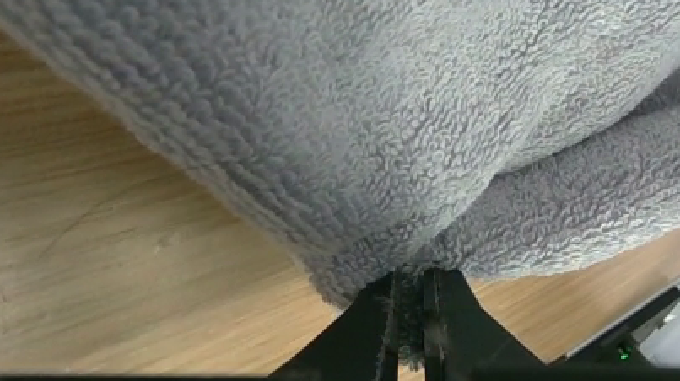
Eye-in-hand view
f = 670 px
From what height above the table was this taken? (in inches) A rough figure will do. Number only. 3
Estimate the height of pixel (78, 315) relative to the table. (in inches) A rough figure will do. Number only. 0
